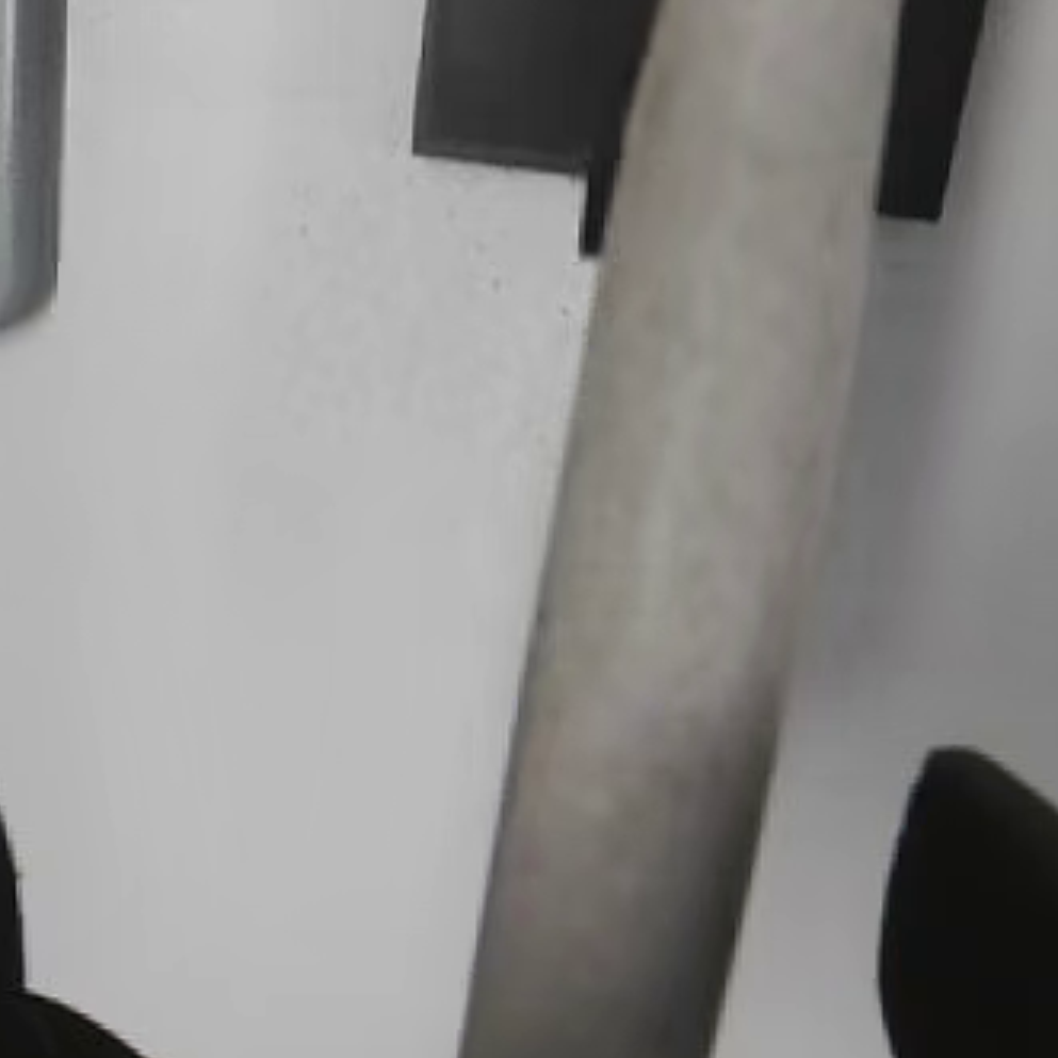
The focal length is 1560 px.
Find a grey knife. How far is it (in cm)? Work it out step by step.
Pixel: (707, 589)
Endpoints: (555, 517), (810, 565)
Span in pixels = √((810 - 555)² + (565 - 517)²) = 259 px
True span ≈ 1.6 cm
Distance = focal length × true span / span in pixels = 1560 × 1.6 / 259 = 9.6 cm
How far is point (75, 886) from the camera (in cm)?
28.6
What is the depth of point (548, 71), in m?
0.23
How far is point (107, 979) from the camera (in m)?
0.29
